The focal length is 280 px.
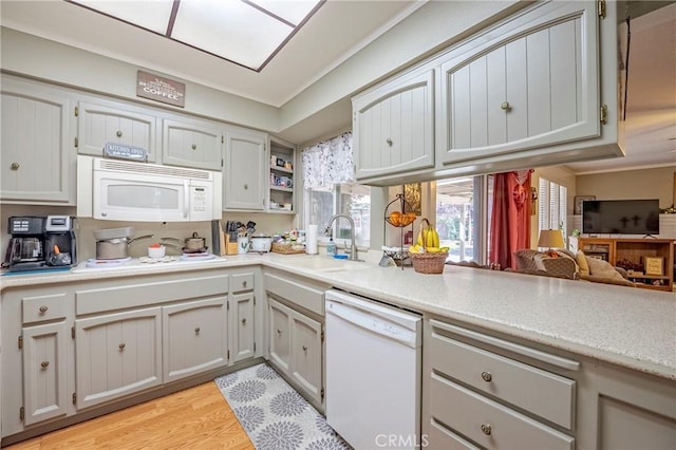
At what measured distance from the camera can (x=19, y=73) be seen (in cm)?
167

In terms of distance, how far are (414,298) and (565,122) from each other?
34.1 inches

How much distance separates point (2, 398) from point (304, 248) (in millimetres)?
1965

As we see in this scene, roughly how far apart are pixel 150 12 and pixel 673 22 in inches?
113

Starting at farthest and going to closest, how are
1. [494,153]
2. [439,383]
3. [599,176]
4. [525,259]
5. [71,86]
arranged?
1. [599,176]
2. [525,259]
3. [71,86]
4. [494,153]
5. [439,383]

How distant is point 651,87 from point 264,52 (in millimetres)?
3166

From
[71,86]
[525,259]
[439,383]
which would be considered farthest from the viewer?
[525,259]

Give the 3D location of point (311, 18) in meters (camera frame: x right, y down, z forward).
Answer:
(-0.15, -1.18, 1.58)

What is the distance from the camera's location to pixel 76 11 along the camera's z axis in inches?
61.3

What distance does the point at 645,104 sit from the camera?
8.80 feet

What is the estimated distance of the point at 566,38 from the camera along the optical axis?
1.02 m

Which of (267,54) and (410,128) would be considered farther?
(267,54)

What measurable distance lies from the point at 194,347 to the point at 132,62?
2074mm

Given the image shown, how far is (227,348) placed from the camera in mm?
2088

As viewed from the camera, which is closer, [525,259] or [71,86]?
[71,86]

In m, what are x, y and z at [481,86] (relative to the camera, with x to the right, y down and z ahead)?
(0.65, -0.63, 1.26)

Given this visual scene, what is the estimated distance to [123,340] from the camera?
1.70 m

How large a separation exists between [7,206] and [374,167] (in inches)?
95.4

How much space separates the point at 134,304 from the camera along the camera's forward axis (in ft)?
5.66

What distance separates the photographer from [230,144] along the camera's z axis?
2514 mm

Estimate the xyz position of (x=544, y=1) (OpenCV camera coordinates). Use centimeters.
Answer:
(80, -87, 108)

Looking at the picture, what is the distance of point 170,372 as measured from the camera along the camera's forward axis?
186 cm

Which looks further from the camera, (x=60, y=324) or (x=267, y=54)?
(x=267, y=54)
